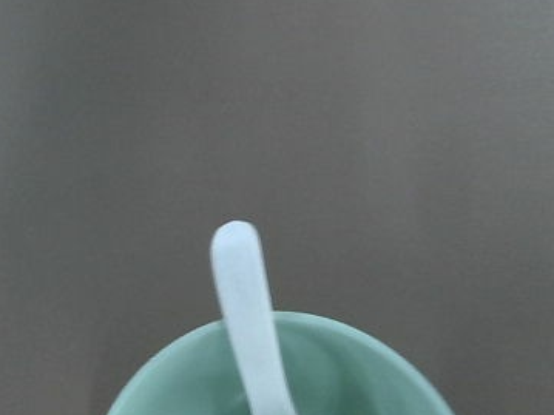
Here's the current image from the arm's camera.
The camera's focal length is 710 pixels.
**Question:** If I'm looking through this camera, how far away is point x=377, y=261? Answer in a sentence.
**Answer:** Point x=377, y=261 appears at a camera distance of 29.8 centimeters.

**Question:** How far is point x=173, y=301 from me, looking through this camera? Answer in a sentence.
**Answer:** The distance from the camera to point x=173, y=301 is 31.3 centimeters.

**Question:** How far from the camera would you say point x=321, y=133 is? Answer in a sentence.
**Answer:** Point x=321, y=133 sits 31.8 centimeters from the camera.

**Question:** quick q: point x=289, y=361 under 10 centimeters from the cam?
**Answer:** No.

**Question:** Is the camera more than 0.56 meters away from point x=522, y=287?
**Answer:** No.

